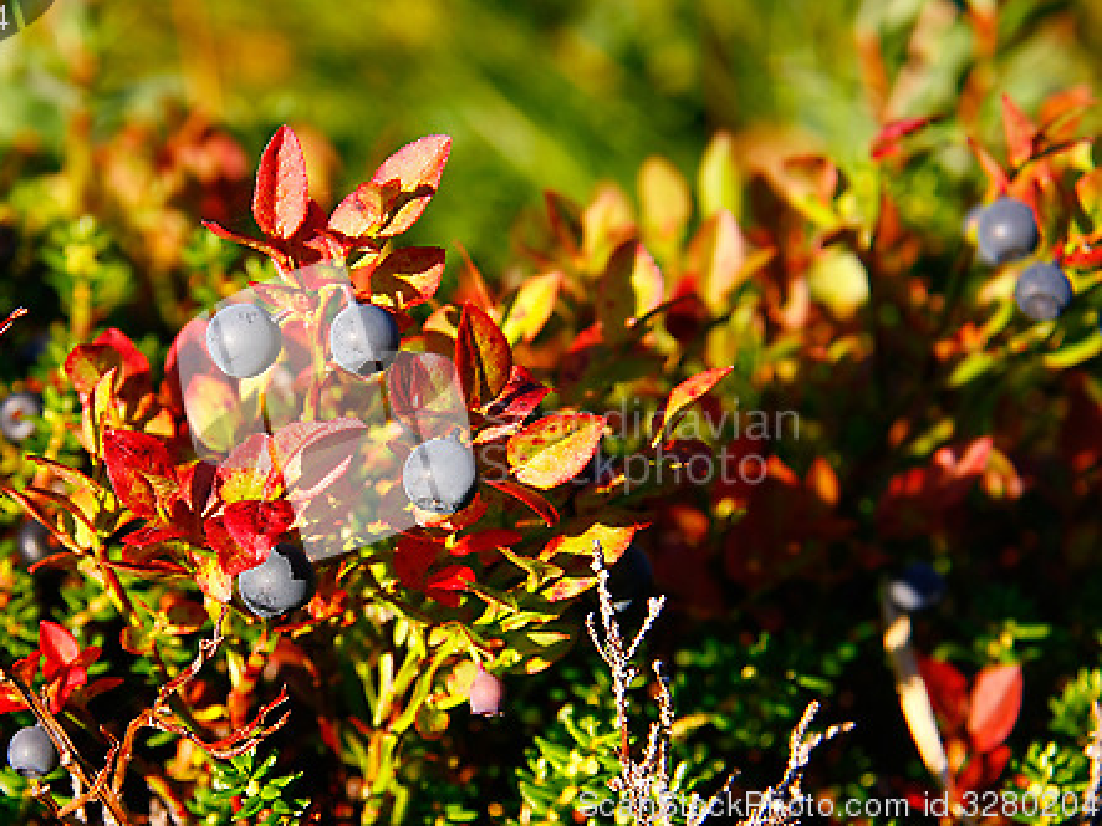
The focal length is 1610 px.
Q: How far are the thin twig at x=623, y=677 and pixel x=426, y=682 from each other (cm)?
A: The distance is about 2.5 centimetres.
Q: How long would a straight line from the blueberry at x=277, y=583 to the red leaf at x=282, y=187 be (cm)?
A: About 4.0 centimetres apart.
Q: Depth estimate for the sunlit leaf at x=481, y=357, please. (in cm)
A: Around 16.5 centimetres.
Q: Estimate the distance that separates the sunlit leaf at x=481, y=357 and pixel x=309, y=264. (in cm)
A: Roughly 2.0 centimetres.
Q: Is pixel x=608, y=309 farther from the camera than the thin twig at x=623, y=677, or is it the other way around?
A: Pixel x=608, y=309 is more distant.
Q: How far away does the red leaf at x=282, y=187 sit from the point where this was shot (cm)?
A: Estimated at 16.5 centimetres.
